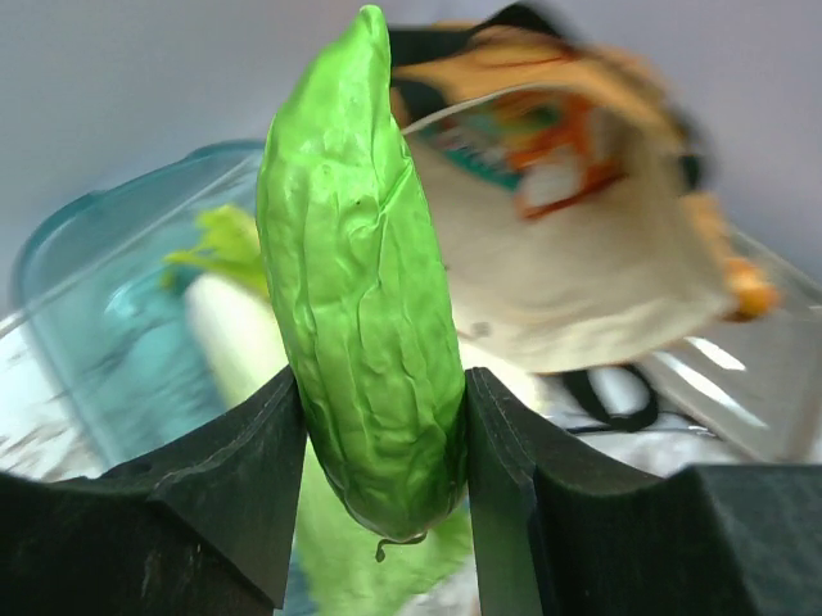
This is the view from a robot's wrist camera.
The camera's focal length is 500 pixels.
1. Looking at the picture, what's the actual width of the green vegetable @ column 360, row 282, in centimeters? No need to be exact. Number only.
4
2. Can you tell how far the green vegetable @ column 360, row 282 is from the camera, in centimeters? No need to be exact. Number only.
11
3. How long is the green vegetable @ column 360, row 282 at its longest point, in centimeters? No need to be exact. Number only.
12
